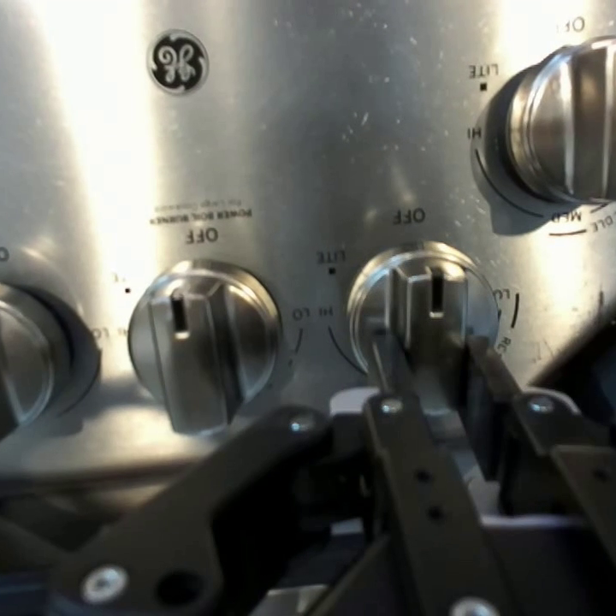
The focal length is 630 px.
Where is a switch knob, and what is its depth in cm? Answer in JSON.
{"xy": [204, 322], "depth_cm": 15.3}
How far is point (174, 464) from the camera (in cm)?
20.9
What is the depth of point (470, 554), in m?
0.078
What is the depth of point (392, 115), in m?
0.177
